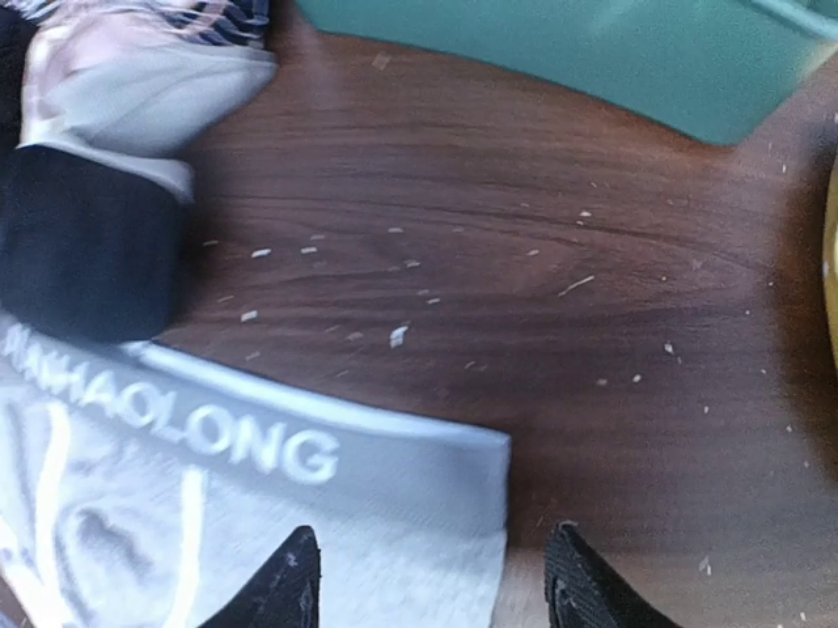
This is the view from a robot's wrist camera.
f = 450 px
forward gap from fingertips along the tool axis to the black garment located at (92, 232) ... 7 cm
the black garment located at (92, 232) left-right offset from the gripper axis ... left by 12 cm
EE-frame vertical error the black garment located at (92, 232) ... up by 6 cm
